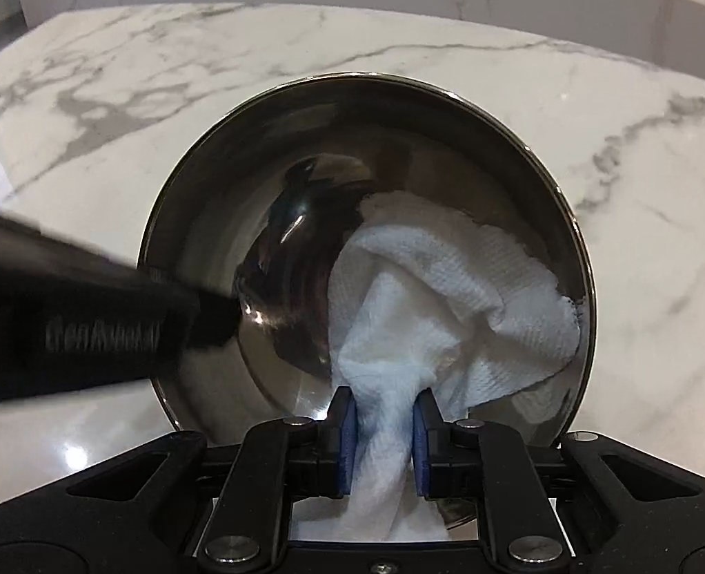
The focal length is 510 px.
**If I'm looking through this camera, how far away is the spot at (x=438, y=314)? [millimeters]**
The spot at (x=438, y=314) sits about 130 mm away.

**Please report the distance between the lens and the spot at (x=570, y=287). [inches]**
4.3 in, roughly.

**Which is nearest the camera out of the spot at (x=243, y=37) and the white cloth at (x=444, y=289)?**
The white cloth at (x=444, y=289), it seems.

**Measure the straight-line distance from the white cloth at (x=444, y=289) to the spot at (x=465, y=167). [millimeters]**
31 mm

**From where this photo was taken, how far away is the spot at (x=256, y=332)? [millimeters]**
142 mm or so.

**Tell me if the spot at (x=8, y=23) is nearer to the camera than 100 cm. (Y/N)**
N

